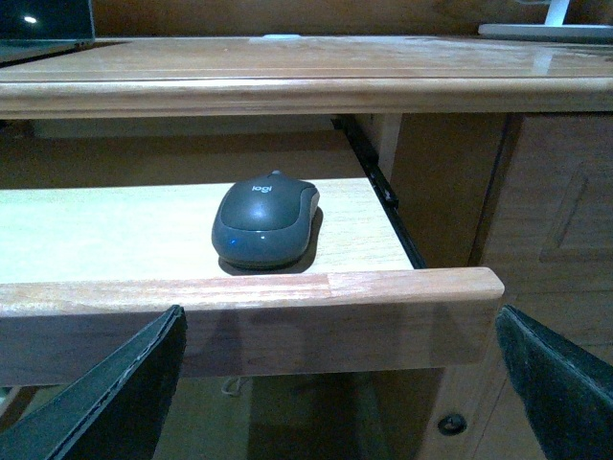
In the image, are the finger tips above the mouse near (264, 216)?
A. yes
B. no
B
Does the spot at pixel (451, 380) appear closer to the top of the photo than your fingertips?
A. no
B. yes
A
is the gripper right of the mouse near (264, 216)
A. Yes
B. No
A
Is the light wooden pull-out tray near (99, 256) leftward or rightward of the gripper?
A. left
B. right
A
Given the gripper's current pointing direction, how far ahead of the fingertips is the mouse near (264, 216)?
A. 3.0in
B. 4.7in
B
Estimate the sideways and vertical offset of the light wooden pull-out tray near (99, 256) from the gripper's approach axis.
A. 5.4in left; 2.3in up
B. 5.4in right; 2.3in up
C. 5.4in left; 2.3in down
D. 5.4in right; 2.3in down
C
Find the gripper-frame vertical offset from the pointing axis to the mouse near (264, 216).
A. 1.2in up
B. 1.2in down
B
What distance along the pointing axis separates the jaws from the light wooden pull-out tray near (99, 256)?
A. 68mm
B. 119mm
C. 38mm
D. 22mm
B
